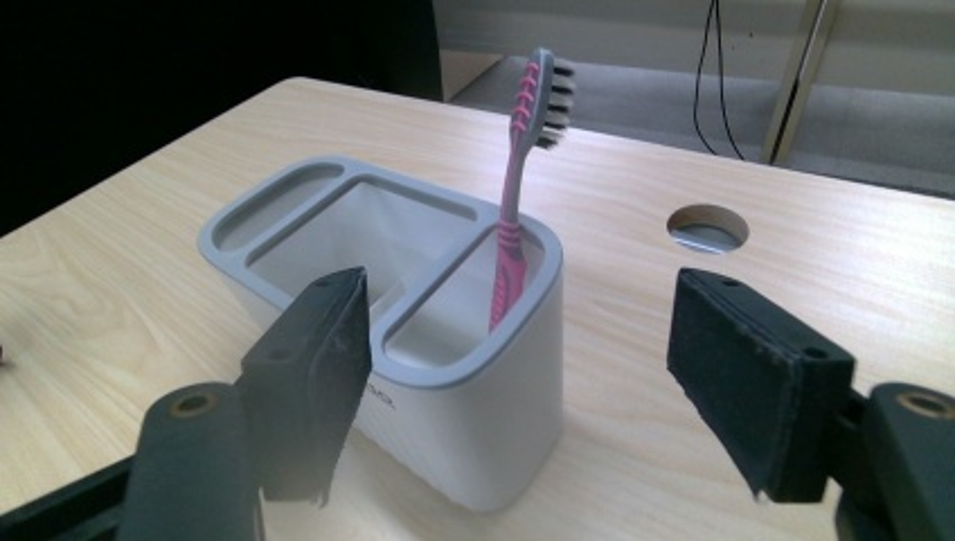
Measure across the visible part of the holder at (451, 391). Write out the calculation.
Physical size ≈ 17.7 cm
Opposite edges: (298, 162), (556, 438)
Apparent size = sqrt((556 - 298)^2 + (438 - 162)^2) = 378 px
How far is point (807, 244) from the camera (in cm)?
30.0
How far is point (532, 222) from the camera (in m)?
0.17
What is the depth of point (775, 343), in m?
0.07
